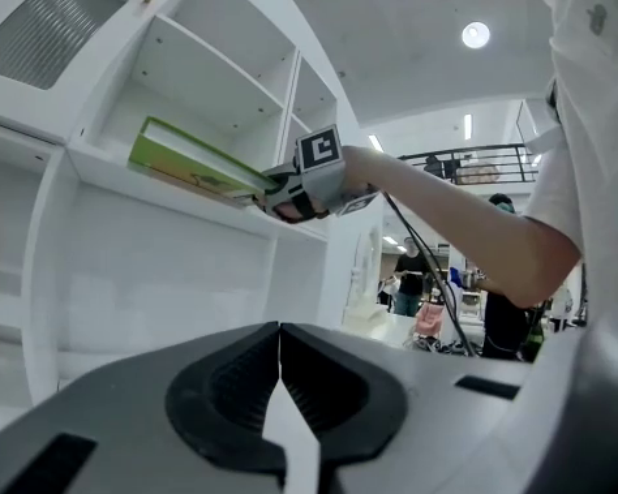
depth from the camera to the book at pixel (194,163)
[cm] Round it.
22cm.
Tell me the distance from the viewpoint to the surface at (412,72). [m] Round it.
3.25m.
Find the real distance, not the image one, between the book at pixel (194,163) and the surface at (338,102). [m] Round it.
0.80m.
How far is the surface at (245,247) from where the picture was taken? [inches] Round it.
28in.
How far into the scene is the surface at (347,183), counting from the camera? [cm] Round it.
23cm.
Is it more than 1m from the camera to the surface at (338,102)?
No.
